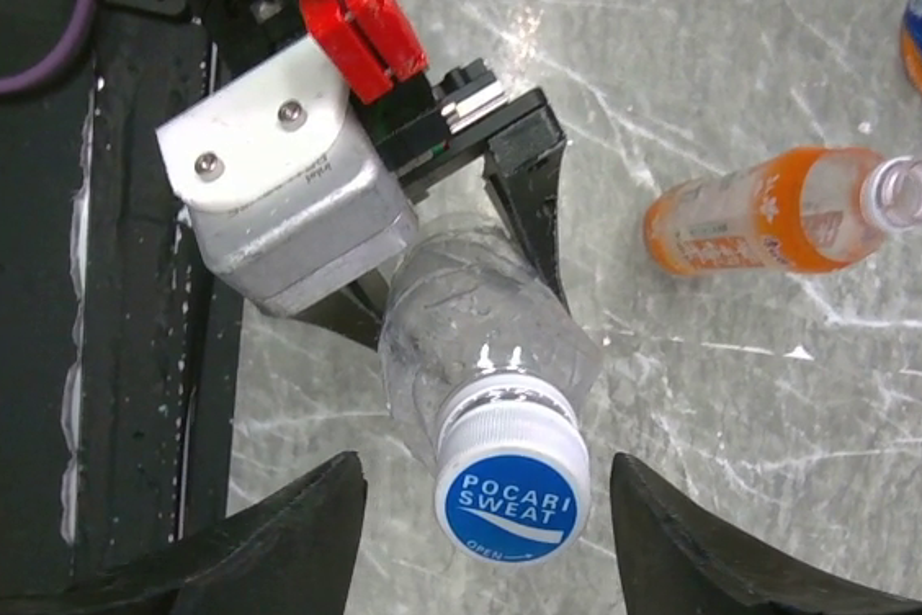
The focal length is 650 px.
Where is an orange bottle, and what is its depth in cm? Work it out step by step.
Pixel: (757, 221)
Edges: (793, 149), (795, 272)
Size in pixels = sqrt((795 - 793)^2 + (272 - 149)^2) = 123 px
True size: about 5.9 cm
Depth = focal length * true size / size in pixels = 650 * 5.9 / 123 = 31.2 cm
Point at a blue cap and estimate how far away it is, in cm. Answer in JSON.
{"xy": [512, 491], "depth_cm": 11.8}
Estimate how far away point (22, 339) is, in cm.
40.2
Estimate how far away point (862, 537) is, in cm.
55.0
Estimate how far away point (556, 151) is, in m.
0.188
